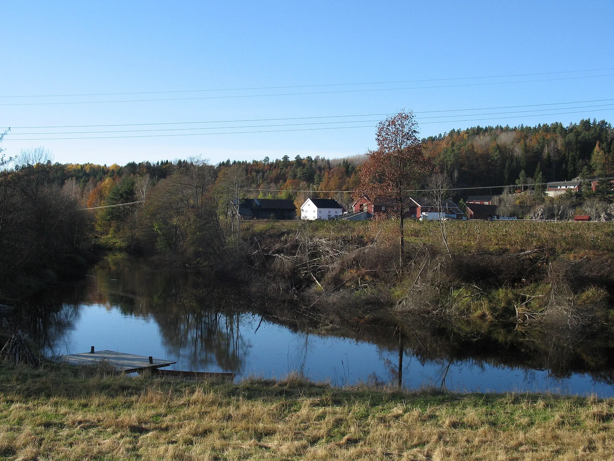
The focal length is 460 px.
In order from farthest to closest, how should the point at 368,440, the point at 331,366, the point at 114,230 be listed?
the point at 114,230 → the point at 331,366 → the point at 368,440

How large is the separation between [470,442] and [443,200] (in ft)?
136

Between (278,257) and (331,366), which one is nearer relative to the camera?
(331,366)

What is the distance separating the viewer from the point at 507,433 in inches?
304

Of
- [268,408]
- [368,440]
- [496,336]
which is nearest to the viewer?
[368,440]

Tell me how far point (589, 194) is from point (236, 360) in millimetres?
62840

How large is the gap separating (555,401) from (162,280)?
108 feet

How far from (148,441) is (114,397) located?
2.85 m

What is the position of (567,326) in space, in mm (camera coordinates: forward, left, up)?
(19859, -11247, -4142)

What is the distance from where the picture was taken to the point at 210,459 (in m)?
6.30

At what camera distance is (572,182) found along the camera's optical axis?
74.4 m

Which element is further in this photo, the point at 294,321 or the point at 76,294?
the point at 76,294

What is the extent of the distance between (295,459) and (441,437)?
2.59 m

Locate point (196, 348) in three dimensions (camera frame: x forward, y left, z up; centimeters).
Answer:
(1880, 451, -480)

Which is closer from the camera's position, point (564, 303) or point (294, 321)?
point (564, 303)

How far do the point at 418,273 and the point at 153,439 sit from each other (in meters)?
19.9

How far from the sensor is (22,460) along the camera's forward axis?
6.06 m

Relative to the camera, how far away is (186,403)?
913 centimetres

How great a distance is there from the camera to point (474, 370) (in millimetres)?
15859

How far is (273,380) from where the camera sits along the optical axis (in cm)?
1204

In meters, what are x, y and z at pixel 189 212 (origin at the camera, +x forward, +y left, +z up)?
(45.16, 11.54, 1.81)

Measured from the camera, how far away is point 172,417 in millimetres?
8258

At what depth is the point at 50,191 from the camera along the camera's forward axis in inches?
1651
